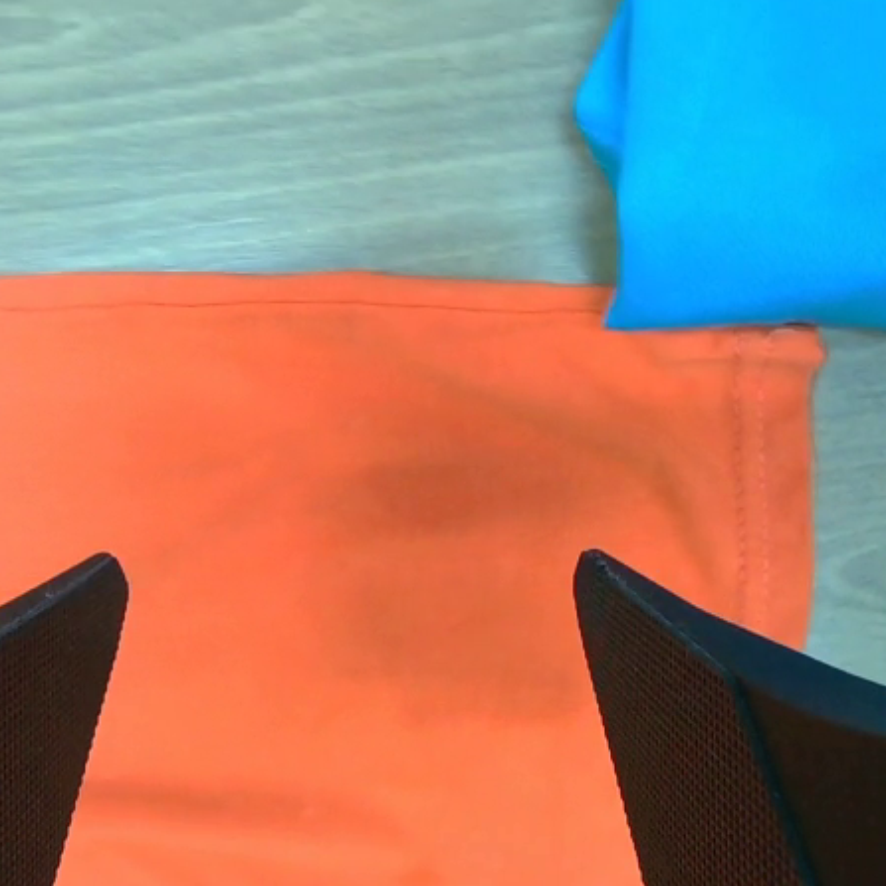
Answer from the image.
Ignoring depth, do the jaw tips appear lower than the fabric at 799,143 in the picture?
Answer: yes
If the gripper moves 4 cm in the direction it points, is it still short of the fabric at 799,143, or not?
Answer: yes
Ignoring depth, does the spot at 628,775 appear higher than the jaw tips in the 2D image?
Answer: no
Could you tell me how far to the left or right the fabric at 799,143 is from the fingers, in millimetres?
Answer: 95 to the right
